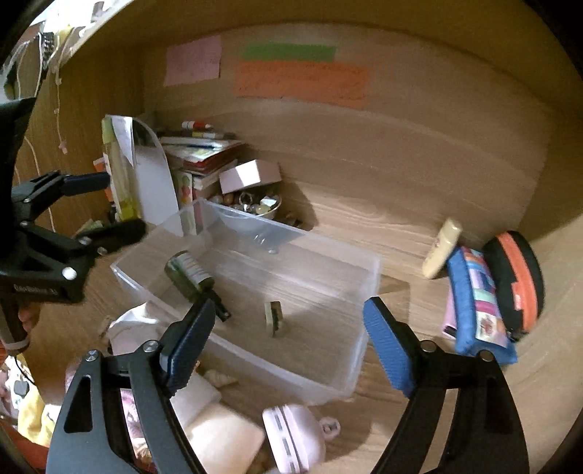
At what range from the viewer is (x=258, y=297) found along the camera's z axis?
0.897 ft

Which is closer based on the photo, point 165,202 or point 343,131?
point 343,131

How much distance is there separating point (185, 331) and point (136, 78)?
54.8cm

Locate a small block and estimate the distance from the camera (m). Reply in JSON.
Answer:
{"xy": [274, 316], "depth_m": 0.217}

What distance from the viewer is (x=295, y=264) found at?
0.990 feet

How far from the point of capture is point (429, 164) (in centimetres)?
26.1

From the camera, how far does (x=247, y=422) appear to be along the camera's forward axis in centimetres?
12.3

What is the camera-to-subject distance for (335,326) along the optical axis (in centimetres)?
24.7

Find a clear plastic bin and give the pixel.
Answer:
[350,263]

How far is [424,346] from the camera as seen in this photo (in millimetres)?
68

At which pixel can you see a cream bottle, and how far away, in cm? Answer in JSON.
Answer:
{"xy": [443, 248], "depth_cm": 26.9}

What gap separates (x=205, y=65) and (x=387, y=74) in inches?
11.79

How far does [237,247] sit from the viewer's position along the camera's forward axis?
33.5cm

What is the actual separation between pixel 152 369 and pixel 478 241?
43.1 centimetres

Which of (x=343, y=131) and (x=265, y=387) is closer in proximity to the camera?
(x=265, y=387)

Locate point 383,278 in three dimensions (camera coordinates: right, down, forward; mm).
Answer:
(141, 53, 309)

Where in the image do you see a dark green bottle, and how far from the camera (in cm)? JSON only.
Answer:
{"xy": [190, 275], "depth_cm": 22.8}

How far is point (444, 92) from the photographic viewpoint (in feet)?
0.631

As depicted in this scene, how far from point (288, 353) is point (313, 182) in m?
0.256

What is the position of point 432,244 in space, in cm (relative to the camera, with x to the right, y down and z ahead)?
(24.3, 0.4, 32.4)

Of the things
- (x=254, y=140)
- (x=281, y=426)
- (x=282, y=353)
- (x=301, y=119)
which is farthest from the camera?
(x=254, y=140)
